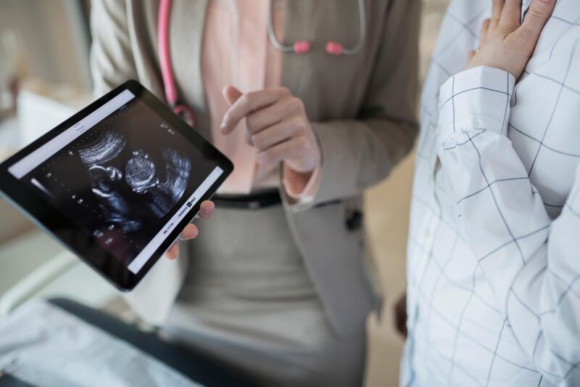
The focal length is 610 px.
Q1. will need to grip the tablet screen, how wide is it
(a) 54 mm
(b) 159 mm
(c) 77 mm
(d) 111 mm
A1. b

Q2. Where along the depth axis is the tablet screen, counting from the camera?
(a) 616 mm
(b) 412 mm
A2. a

